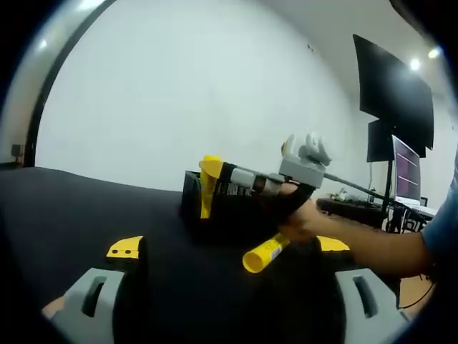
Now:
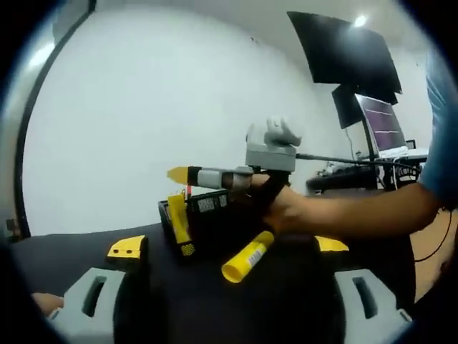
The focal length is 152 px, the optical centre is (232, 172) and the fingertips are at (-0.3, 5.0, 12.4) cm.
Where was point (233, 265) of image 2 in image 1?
[258, 255]
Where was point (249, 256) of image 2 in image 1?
[272, 251]
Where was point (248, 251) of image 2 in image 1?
[273, 245]
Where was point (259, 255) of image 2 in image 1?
[278, 252]
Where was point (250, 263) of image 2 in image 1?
[271, 257]
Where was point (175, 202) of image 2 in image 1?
[207, 176]
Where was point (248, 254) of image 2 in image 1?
[272, 248]
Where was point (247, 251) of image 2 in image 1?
[272, 245]
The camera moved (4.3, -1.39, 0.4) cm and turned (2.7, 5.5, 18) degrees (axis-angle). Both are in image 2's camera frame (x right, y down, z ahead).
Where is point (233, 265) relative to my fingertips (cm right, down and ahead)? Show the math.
Same point in image 1: (258, 255)
Lens distortion: too large to triangulate
Estimated depth ≈ 15.0 cm
Right of the camera ≈ 0.2 cm
Down from the camera ≈ 10.7 cm
Offset = (right, down, depth) − fingertips = (0.2, 10.7, 15.0) − (-0.3, 5.0, 12.4) = (0.5, 5.7, 2.6) cm
If I closed now, would that point be between the fingertips? no
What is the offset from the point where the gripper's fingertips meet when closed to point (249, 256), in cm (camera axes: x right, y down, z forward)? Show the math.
Same point in image 1: (272, 251)
Lens distortion: too large to triangulate
Estimated depth ≈ 16.9 cm
Right of the camera ≈ 2.2 cm
Down from the camera ≈ 10.7 cm
Offset = (right, down, depth) − fingertips = (2.2, 10.7, 16.9) − (-0.3, 5.0, 12.4) = (2.5, 5.7, 4.5) cm
If I closed now, would that point be between the fingertips? no
